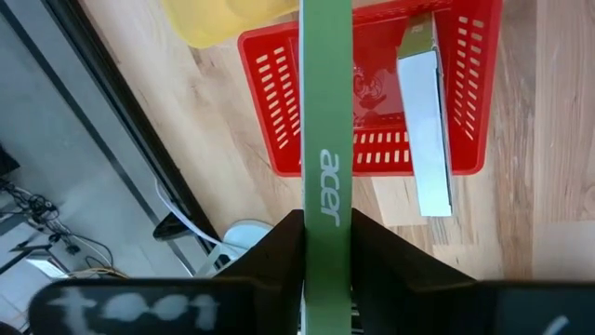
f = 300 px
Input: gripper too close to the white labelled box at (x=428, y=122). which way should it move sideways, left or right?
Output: left
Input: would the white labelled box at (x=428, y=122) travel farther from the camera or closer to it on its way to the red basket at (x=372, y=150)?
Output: farther
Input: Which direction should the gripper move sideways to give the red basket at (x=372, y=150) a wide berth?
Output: left
